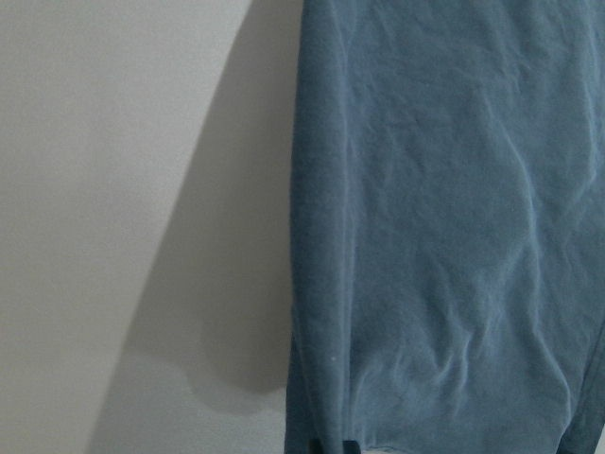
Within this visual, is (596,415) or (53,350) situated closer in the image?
(53,350)

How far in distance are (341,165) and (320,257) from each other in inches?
1.82

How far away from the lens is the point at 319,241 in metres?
0.173

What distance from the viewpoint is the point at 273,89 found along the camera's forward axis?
21.2cm

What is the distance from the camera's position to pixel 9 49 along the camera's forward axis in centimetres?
16.1

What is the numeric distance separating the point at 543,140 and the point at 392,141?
0.449 ft

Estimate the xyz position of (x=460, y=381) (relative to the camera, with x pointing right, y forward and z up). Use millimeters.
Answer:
(96, 268, -93)

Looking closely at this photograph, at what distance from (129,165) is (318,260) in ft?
0.287

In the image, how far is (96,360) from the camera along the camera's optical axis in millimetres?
176

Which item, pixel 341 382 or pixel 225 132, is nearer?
pixel 341 382

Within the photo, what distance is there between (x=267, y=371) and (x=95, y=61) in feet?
0.508

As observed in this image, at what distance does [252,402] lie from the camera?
20.8cm

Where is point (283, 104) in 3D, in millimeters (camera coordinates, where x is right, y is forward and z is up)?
(-10, 214, 61)

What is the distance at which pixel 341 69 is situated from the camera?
8.51 inches

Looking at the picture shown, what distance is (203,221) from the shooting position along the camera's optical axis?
0.196 m

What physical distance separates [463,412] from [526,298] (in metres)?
0.088

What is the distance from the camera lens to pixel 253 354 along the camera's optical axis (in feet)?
0.682

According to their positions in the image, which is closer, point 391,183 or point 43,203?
point 43,203

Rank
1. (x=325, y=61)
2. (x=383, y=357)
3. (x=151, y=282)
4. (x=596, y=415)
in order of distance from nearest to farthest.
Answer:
(x=151, y=282)
(x=325, y=61)
(x=383, y=357)
(x=596, y=415)

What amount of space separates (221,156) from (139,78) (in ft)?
0.151

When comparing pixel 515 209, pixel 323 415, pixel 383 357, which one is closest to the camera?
pixel 323 415

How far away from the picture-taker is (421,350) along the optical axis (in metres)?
0.245

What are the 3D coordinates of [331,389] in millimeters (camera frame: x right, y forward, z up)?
(10, 155, -56)
